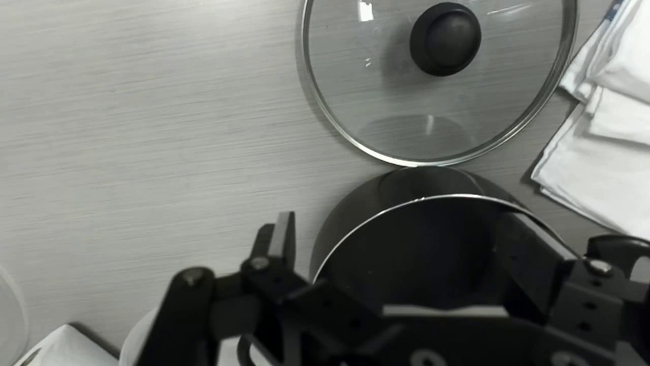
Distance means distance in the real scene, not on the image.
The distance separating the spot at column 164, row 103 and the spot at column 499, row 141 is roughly 343 mm.
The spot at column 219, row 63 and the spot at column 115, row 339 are 378 mm apart.
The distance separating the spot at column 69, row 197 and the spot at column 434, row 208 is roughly 398 mm.
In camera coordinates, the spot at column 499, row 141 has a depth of 383 mm.
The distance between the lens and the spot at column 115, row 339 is 481 mm.
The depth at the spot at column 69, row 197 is 410 mm.
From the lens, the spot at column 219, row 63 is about 361 mm away.
